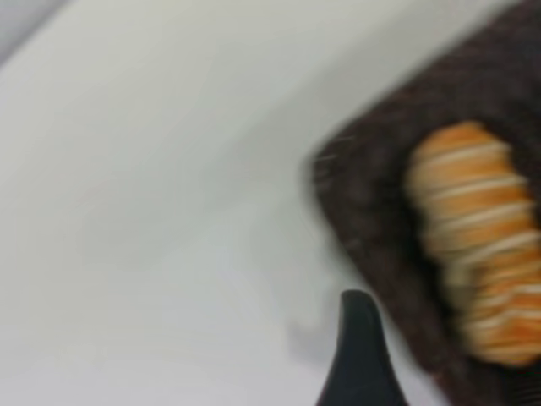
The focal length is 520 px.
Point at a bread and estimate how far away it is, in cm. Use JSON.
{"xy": [478, 244], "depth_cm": 30.7}
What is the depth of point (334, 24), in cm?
40.1
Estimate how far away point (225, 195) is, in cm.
40.8
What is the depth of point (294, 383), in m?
0.39
